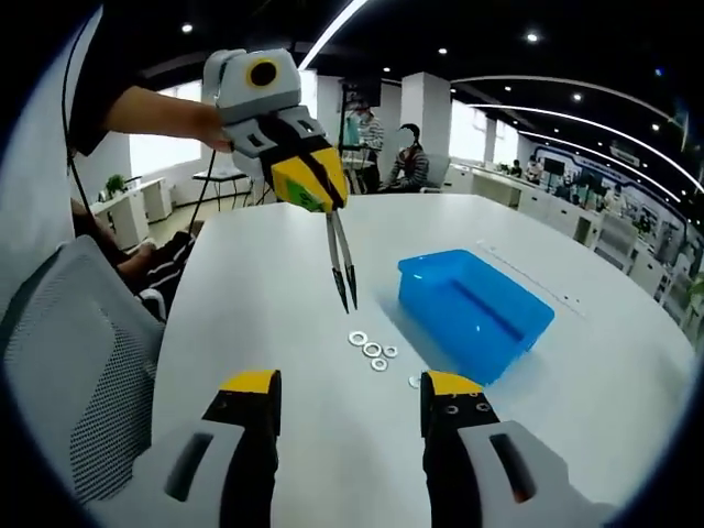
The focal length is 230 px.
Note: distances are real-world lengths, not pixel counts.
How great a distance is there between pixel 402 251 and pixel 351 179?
6.773 feet

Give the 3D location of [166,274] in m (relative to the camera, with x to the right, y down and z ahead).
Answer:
(-0.620, 0.018, 0.589)

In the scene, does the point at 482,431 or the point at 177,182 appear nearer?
the point at 482,431

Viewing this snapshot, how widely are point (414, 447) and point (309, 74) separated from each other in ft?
16.270

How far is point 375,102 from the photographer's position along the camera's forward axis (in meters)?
1.473

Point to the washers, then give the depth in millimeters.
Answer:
(372, 350), 216 millimeters

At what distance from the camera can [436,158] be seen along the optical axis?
81.01 inches

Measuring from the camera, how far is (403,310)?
0.270 meters

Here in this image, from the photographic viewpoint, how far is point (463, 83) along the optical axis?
10.192ft

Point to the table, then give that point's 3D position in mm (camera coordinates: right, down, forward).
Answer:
[253,287], at (-136, 26, 296)

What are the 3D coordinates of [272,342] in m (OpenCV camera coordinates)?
(-0.082, 0.075, 0.217)

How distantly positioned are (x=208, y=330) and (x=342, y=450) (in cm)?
19.0

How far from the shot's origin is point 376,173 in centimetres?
236.6

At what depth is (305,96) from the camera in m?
3.393

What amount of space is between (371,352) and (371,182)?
2.443 m

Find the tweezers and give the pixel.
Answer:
(348, 267)

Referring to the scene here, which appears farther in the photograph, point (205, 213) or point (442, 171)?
point (205, 213)

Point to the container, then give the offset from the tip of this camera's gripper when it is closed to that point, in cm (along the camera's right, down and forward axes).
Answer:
(472,307), offset (15.1, -1.2, 14.6)

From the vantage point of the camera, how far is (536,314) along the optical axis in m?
0.202

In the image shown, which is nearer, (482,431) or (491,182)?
(482,431)

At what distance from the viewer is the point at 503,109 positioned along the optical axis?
3.823 metres
